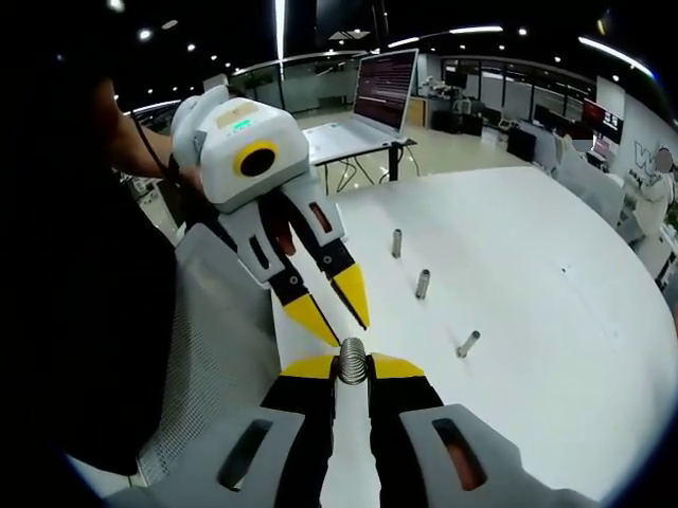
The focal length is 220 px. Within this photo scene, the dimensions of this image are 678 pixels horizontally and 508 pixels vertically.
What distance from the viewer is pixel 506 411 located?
0.183 metres

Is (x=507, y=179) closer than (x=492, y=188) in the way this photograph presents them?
No

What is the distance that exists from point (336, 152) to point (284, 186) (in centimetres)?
36.6

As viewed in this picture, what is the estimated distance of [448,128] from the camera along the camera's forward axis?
12.761 feet

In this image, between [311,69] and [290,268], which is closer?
[290,268]

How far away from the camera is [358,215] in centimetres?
51.7

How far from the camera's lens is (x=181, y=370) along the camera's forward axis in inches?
6.21

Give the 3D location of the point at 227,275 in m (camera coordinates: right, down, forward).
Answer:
(-0.185, 0.026, 0.308)

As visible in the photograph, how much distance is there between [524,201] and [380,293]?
0.578 metres

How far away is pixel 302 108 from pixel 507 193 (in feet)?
19.246

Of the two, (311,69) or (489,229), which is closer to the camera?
(489,229)

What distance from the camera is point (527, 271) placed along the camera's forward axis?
1.115 feet

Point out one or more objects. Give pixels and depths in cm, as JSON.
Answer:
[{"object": "coil", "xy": [353, 360], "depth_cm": 11.1}]

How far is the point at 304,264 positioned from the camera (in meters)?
0.418

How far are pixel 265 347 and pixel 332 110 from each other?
5.953 m

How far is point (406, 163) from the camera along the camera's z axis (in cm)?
269.9

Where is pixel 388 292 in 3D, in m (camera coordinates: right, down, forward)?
(0.064, 0.054, 0.350)

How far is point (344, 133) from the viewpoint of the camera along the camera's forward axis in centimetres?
56.8
